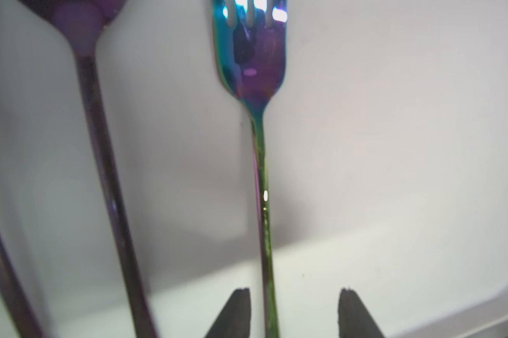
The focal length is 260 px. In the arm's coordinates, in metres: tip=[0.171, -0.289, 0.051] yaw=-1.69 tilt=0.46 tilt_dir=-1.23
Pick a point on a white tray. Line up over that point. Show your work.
White tray: at (471, 8)
Going straight down, the gripper lands at: (272, 251)
Offset right in the image ≈ 0.096 m
Offset up in the image ≈ 0.097 m
Image right, in the arm's axes = (cos(yaw), sin(yaw)) = (cos(-1.69), sin(-1.69)) = (-0.119, -0.993)
Image up, in the arm's axes = (-sin(yaw), cos(yaw)) = (0.993, -0.119)
Move = offset right × image right + offset up × image up = 0.096 × (-0.119, -0.993) + 0.097 × (0.993, -0.119) = (0.085, -0.107) m
New position = tip + move = (0.171, -0.289) + (0.085, -0.107) = (0.256, -0.396) m
Distance to move = √(0.085² + (-0.107)²) = 0.137 m
Lined up before the move (within 0.02 m)? 0.137 ≥ 0.02, so no
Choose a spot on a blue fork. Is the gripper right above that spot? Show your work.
Blue fork: at (249, 45)
Going straight down, the gripper lands at: (272, 251)
Offset right in the image ≈ -0.008 m
Offset up in the image ≈ 0.080 m
Image right, in the arm's axes = (cos(yaw), sin(yaw)) = (cos(-1.69), sin(-1.69)) = (-0.119, -0.993)
Image up, in the arm's axes = (-sin(yaw), cos(yaw)) = (0.993, -0.119)
Move = offset right × image right + offset up × image up = -0.008 × (-0.119, -0.993) + 0.080 × (0.993, -0.119) = (0.080, -0.002) m
New position = tip + move = (0.171, -0.289) + (0.080, -0.002) = (0.251, -0.291) m
Distance to move = √(0.080² + (-0.002)²) = 0.080 m
Lined up (within 0.02 m)? 0.080 ≥ 0.02, so no
